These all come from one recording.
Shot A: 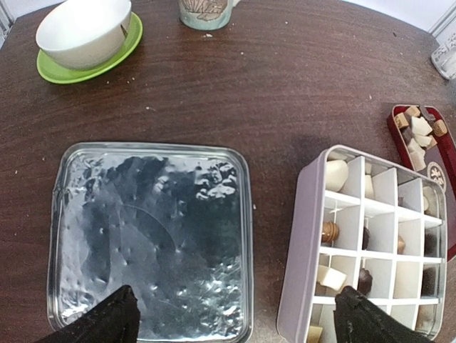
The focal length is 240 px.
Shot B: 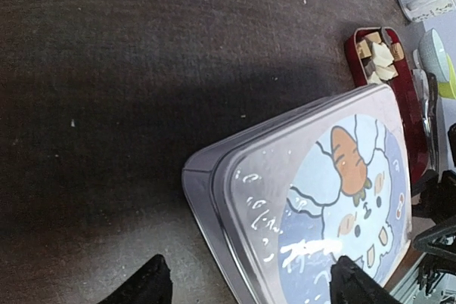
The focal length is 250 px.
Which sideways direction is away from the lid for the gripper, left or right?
Left
